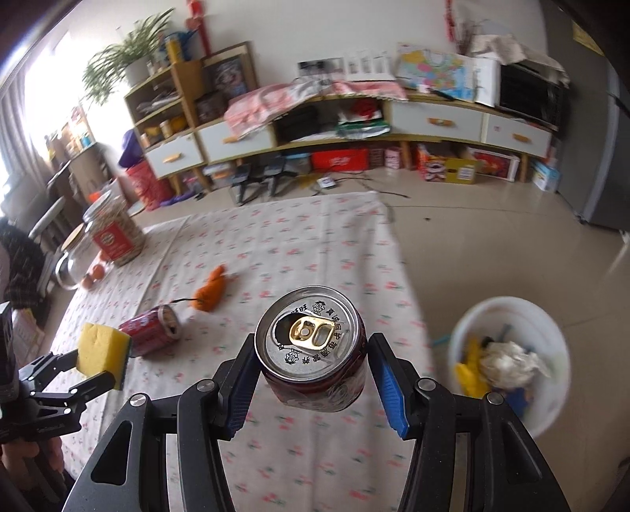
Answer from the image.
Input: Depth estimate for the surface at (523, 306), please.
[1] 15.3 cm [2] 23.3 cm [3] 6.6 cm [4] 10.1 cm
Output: [2]
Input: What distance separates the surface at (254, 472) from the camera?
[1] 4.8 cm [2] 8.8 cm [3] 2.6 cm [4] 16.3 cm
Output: [4]
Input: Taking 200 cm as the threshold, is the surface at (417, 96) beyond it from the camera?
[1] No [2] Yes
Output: [1]
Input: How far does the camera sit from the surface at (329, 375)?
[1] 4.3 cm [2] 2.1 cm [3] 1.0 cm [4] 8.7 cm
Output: [4]
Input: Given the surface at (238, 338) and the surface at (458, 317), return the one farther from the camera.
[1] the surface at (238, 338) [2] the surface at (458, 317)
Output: [2]
